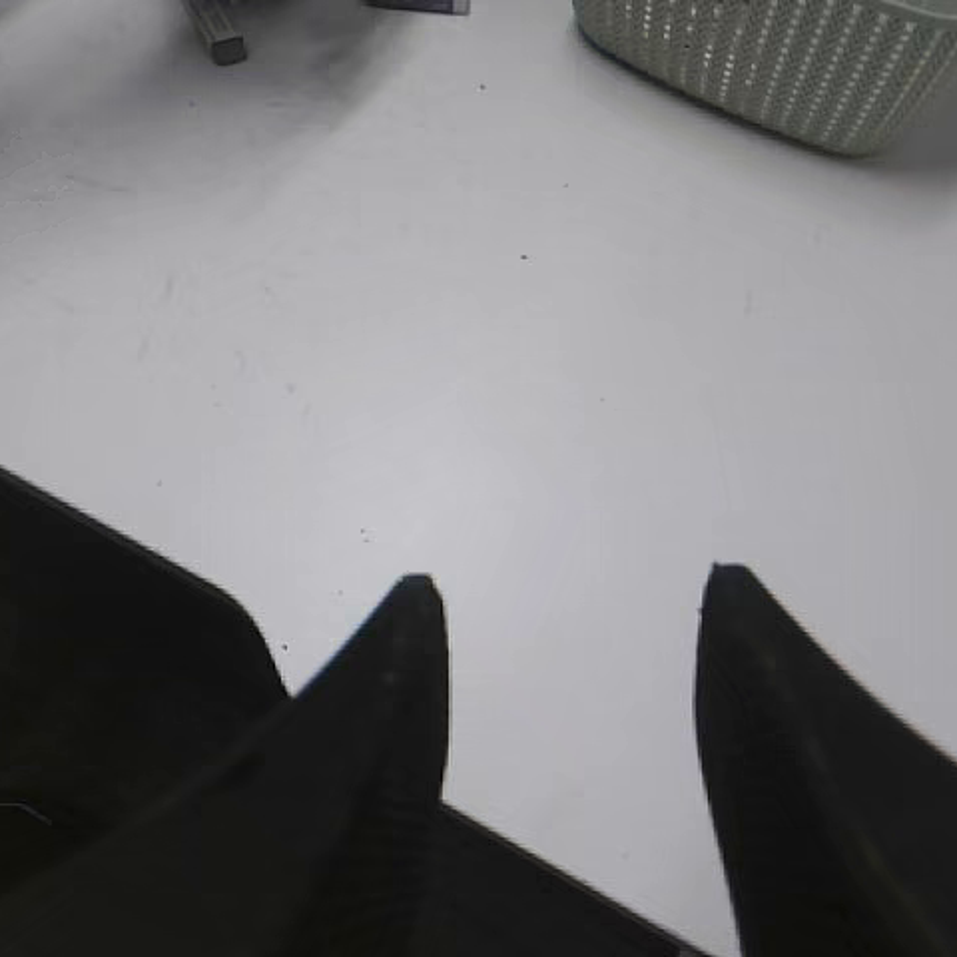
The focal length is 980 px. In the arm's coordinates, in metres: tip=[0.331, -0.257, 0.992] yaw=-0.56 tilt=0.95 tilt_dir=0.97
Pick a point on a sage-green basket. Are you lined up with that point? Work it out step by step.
Sage-green basket: pixel (804, 58)
Where the gripper would land if lowered vertically: (534, 865)
Gap right in the picture ≈ 0.112 m
Gap up in the picture ≈ 0.315 m
Picture right, in the arm's axes = (cos(yaw), sin(yaw)) = (cos(-0.56), sin(-0.56)) = (0.847, -0.531)
Picture up, in the arm's axes = (-sin(yaw), cos(yaw)) = (0.531, 0.847)
Move = gap right · picture right + gap up · picture up = 0.112 · (0.847, -0.531) + 0.315 · (0.531, 0.847) = (0.262, 0.207) m
New position = tip + move = (0.331, -0.257) + (0.262, 0.207) = (0.593, -0.050) m
Length of the move = √(0.262² + 0.207²) = 0.334 m
Lined up (within 0.02 m)? 0.334 ≥ 0.02, so no
